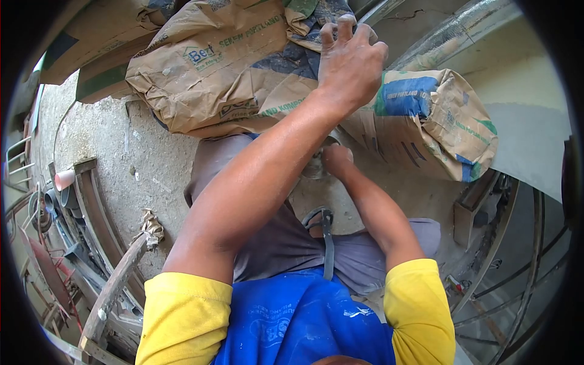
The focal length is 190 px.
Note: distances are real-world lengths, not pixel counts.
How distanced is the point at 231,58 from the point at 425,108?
33.7cm

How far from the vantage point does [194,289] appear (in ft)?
0.449

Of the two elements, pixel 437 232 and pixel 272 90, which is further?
pixel 437 232

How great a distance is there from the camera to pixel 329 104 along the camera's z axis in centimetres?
19.5

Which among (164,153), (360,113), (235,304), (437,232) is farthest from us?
(164,153)

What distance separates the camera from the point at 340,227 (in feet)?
2.640

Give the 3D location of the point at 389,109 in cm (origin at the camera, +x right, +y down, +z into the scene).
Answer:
(23.2, -17.5, 37.7)

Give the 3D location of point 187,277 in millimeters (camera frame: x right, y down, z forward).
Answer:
(-100, 90, 141)

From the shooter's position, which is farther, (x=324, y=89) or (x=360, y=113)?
(x=360, y=113)

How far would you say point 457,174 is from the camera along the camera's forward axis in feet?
1.048

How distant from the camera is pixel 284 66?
242 millimetres

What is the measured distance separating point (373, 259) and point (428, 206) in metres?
0.779

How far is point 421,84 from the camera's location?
0.844 ft

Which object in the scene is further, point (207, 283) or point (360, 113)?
point (360, 113)

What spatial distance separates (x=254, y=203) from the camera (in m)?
0.185

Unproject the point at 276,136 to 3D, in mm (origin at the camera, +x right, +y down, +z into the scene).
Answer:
(-16, -49, 195)

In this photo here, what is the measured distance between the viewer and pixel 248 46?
215 millimetres

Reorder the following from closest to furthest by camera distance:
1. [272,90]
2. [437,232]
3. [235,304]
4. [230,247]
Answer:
[230,247]
[235,304]
[272,90]
[437,232]

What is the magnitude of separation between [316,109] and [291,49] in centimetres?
12.0

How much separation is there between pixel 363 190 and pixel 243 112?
0.274 meters

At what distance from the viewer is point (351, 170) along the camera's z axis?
41.6cm

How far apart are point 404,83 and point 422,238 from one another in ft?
1.198

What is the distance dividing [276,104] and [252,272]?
310 millimetres
